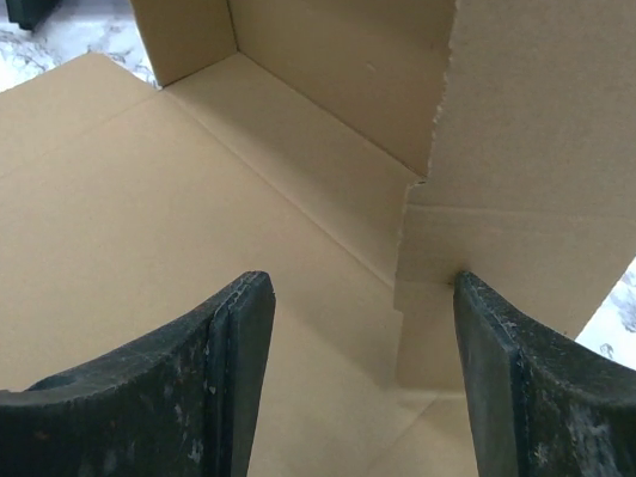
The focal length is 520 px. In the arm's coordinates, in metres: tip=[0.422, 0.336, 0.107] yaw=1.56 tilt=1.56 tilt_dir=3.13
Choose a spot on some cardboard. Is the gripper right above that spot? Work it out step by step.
Cardboard: pixel (90, 199)
Spot straight below the gripper: (361, 396)
Gap right in the picture ≈ -0.148 m
Gap up in the picture ≈ 0.104 m
Picture right, in the arm's axes = (cos(yaw), sin(yaw)) = (cos(1.56), sin(1.56)) = (0.011, 1.000)
Picture up, in the arm's axes = (-sin(yaw), cos(yaw)) = (-1.000, 0.011)
Move = gap right × picture right + gap up × picture up = -0.148 × (0.011, 1.000) + 0.104 × (-1.000, 0.011) = (-0.106, -0.147) m
New position = tip + move = (0.422, 0.336) + (-0.106, -0.147) = (0.316, 0.189) m
Distance to move = √((-0.106)² + (-0.147)²) = 0.181 m
Lined up (within 0.02 m)? 0.181 ≥ 0.02, so no
